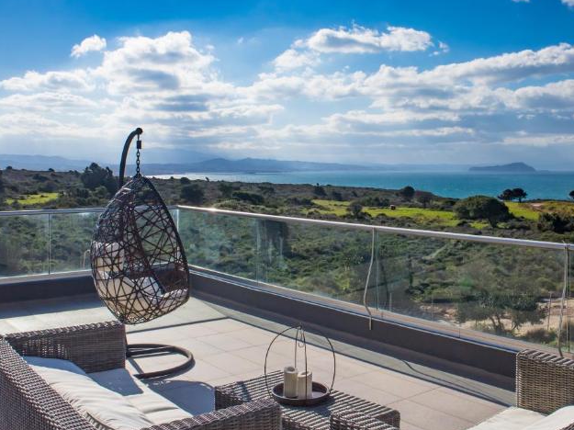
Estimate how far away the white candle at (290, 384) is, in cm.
311.5
